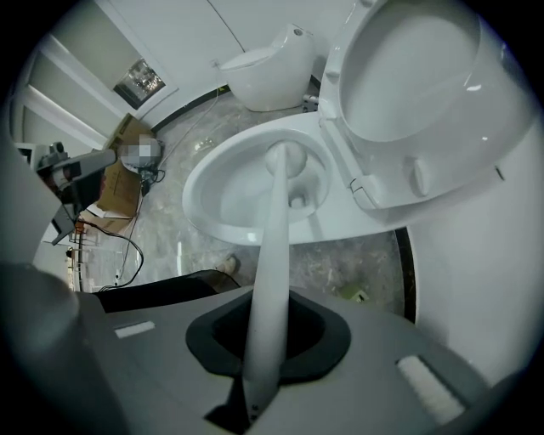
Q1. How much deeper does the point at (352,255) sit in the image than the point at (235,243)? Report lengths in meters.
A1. 0.289

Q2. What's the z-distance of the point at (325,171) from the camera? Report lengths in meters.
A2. 0.364

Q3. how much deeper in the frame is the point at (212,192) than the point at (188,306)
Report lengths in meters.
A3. 0.352

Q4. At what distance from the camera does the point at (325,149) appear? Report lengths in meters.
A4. 0.291

